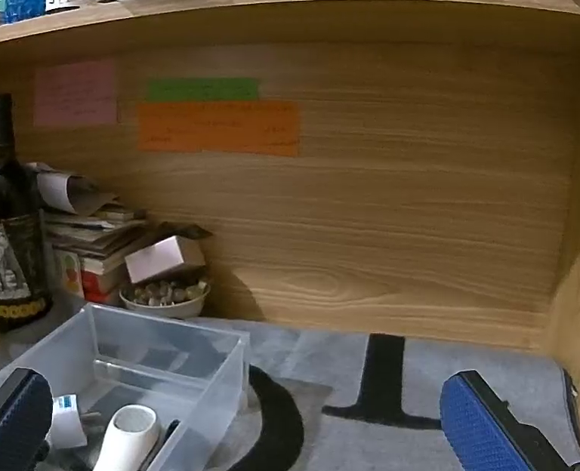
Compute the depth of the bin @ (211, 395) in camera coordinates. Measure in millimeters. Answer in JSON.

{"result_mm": 317}

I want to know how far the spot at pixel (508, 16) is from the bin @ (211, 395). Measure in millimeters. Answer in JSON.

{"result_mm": 345}

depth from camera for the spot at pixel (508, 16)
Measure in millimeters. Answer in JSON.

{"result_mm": 278}

